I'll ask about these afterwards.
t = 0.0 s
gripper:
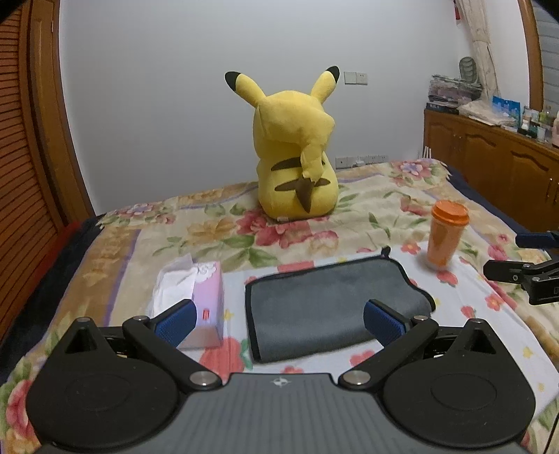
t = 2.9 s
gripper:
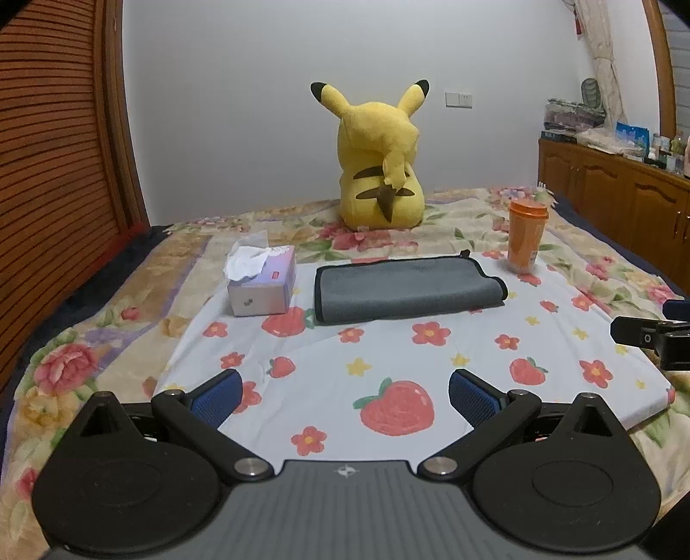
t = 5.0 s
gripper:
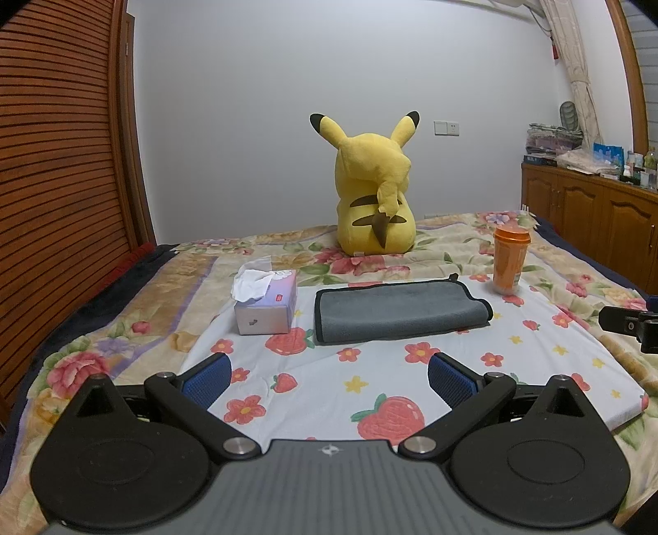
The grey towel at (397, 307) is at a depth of 0.534 m.
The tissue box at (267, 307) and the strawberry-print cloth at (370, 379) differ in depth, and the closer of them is the strawberry-print cloth.
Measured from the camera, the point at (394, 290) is 0.600 m away.
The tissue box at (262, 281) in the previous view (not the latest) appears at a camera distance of 0.465 m.
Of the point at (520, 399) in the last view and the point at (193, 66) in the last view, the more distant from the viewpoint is the point at (193, 66) in the last view.
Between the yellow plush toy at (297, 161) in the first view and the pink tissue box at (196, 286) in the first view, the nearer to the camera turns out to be the pink tissue box.
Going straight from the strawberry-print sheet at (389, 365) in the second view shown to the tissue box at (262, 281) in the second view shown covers 0.224 m.
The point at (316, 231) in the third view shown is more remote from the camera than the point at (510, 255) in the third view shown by 0.559 m.
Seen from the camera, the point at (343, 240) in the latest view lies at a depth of 0.891 m.
